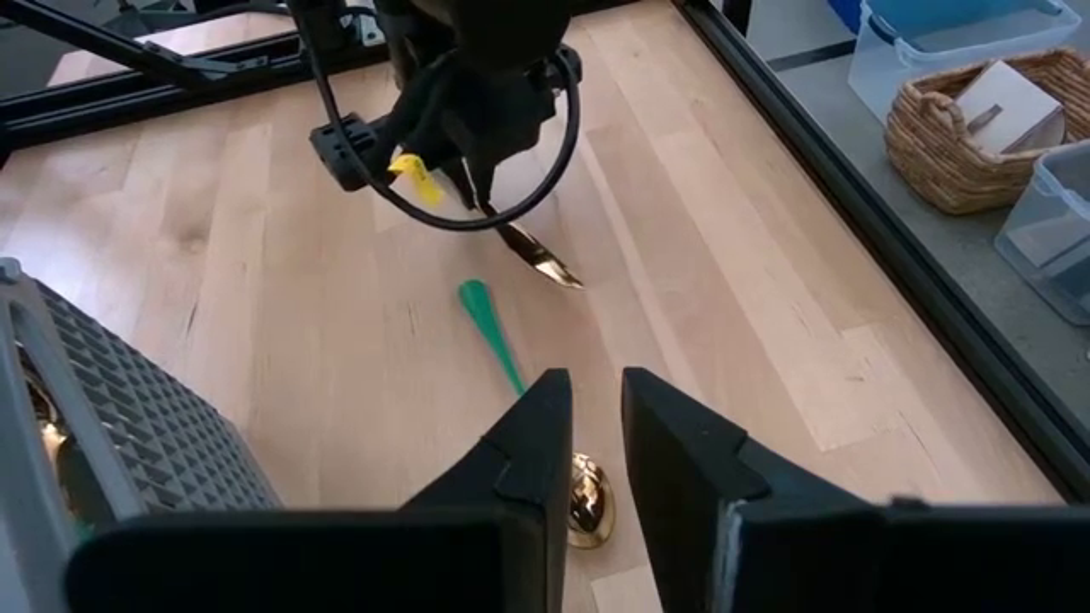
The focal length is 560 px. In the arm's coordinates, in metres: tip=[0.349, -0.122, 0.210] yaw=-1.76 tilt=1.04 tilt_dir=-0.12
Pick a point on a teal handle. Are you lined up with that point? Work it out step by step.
Teal handle: at (474, 297)
Going straight down, the gripper lands at: (613, 609)
Error right in the picture ~ -0.082 m
Error up in the picture ~ 0.194 m
Picture right, in the arm's axes = (cos(yaw), sin(yaw)) = (cos(-1.76), sin(-1.76)) = (-0.188, -0.982)
Picture up, in the arm's axes = (-sin(yaw), cos(yaw)) = (0.982, -0.188)
Move = error right * picture right + error up * picture up = -0.082 * (-0.188, -0.982) + 0.194 * (0.982, -0.188) = (0.206, 0.044) m
New position = tip + move = (0.349, -0.122) + (0.206, 0.044) = (0.555, -0.078) m
Distance to move = sqrt(0.206**2 + 0.044**2) = 0.211 m
Lined up (within 0.02 m)? 0.211 >= 0.02, so no
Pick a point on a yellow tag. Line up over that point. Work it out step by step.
Yellow tag: at (406, 164)
Going straight down, the gripper lands at: (613, 609)
Error right in the picture ~ -0.101 m
Error up in the picture ~ 0.210 m
Picture right, in the arm's axes = (cos(yaw), sin(yaw)) = (cos(-1.76), sin(-1.76)) = (-0.188, -0.982)
Picture up, in the arm's axes = (-sin(yaw), cos(yaw)) = (0.982, -0.188)
Move = error right * picture right + error up * picture up = -0.101 * (-0.188, -0.982) + 0.210 * (0.982, -0.188) = (0.225, 0.060) m
New position = tip + move = (0.349, -0.122) + (0.225, 0.060) = (0.574, -0.062) m
Distance to move = sqrt(0.225**2 + 0.060**2) = 0.233 m
Lined up already (within 0.02 m)? 0.233 >= 0.02, so no
